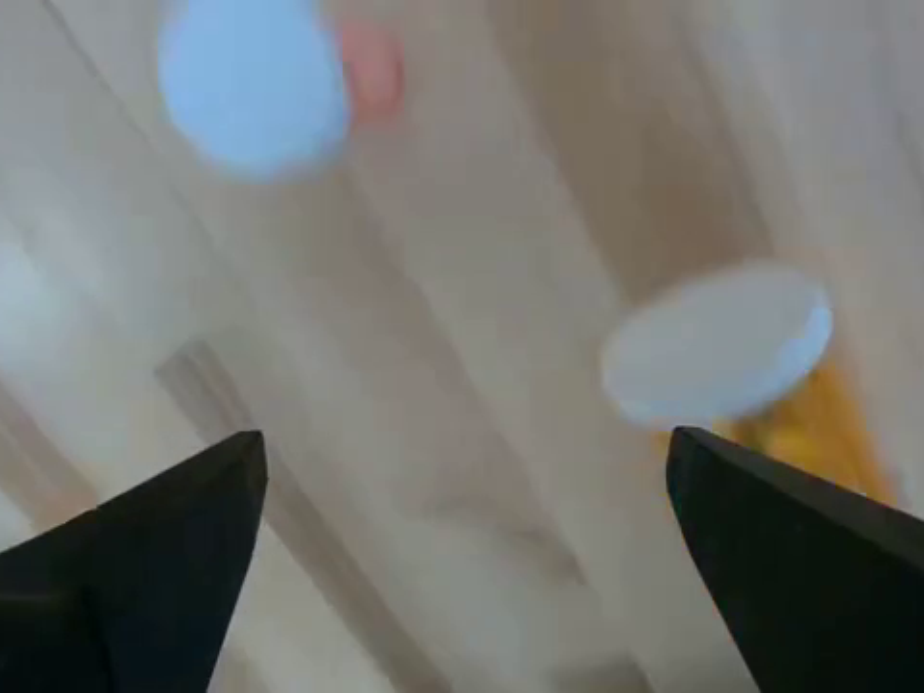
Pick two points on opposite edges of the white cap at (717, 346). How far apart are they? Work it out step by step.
Real size ≈ 3.2 cm
Edges: (696, 282), (740, 415)
Size in the image = √((740 - 696)² + (415 - 282)²) = 140 px
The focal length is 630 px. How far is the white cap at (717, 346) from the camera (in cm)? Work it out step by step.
Depth = focal length × real size / size in the image = 630 × 3.2 / 140 = 14.4 cm
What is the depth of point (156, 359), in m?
0.185
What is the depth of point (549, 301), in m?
0.156
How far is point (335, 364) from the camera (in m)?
0.175
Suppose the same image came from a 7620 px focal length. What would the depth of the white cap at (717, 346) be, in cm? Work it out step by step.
Depth = focal length × real size / size in the image = 7620 × 3.2 / 140 = 174.2 cm
